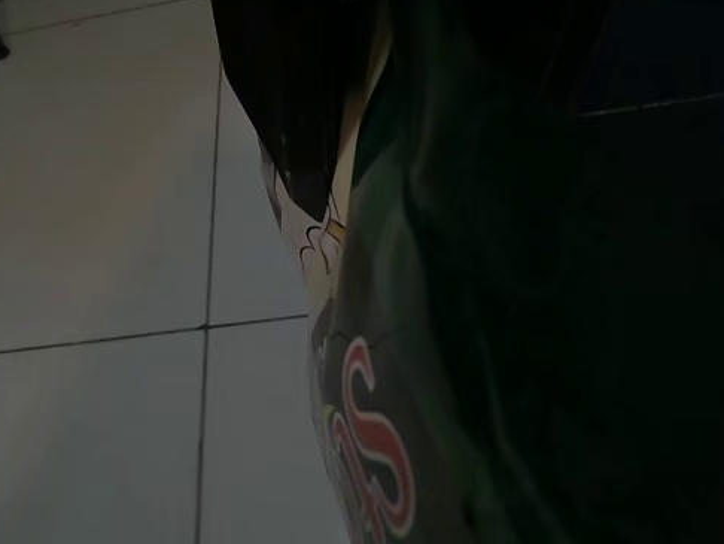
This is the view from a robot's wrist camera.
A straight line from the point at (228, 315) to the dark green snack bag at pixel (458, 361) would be 0.599 m long.
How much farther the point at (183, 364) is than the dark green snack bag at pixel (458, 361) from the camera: 0.563 m.
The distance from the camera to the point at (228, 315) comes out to 0.651 m.
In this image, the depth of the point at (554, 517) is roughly 0.065 m.
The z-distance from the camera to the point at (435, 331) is 0.078 m.
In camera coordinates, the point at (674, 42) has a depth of 0.065 m.
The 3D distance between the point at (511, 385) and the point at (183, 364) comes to 0.613 m.
